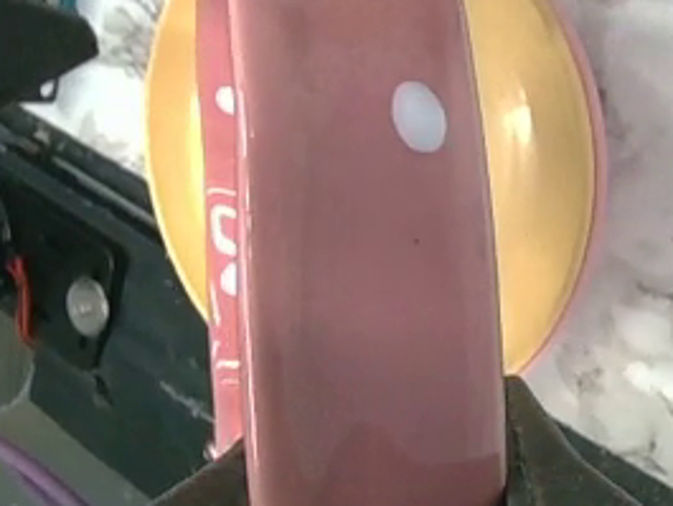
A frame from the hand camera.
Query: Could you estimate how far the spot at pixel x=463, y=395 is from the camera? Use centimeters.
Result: About 9.5 cm.
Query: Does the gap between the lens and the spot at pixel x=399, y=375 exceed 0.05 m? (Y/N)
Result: Y.
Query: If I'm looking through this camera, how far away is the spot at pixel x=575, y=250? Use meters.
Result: Around 0.318 m.
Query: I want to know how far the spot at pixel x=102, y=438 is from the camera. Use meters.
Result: I'd estimate 0.529 m.
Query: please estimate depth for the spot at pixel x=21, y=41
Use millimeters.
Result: About 284 mm from the camera.
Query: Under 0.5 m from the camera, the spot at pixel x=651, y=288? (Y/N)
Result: Y.
